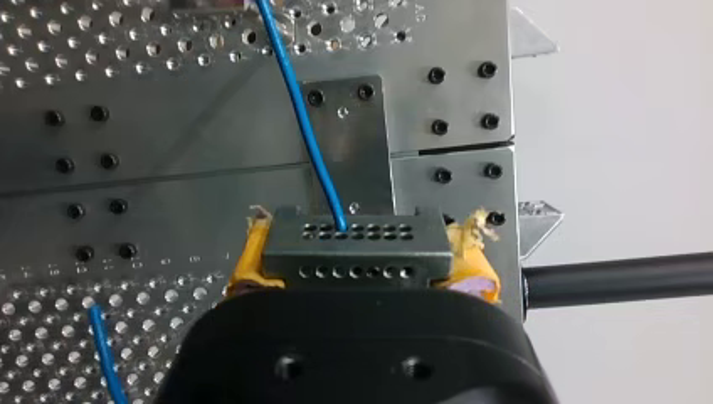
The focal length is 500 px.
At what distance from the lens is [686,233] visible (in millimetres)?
349

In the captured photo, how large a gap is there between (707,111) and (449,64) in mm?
172

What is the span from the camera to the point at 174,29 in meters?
0.309

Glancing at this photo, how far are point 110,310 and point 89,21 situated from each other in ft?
0.625

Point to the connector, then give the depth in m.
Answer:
(353, 241), 0.116 m

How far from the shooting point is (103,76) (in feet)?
1.044

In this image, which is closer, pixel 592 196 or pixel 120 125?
pixel 120 125

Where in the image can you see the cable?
[306,118]

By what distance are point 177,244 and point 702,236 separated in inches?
14.15

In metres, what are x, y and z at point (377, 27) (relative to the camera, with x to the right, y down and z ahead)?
(0.014, -0.108, 0.301)

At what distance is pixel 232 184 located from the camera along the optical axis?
0.326 m

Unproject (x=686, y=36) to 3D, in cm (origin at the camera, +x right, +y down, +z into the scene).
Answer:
(20.4, -10.6, 30.9)

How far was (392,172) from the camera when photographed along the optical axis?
1.038ft

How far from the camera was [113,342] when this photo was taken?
1.169 ft

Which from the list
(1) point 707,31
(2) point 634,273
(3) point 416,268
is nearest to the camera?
(3) point 416,268

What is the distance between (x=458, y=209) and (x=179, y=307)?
0.200m

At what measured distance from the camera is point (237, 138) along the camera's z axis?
320mm

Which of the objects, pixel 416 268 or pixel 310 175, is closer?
pixel 416 268

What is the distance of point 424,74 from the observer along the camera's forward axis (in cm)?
30.4
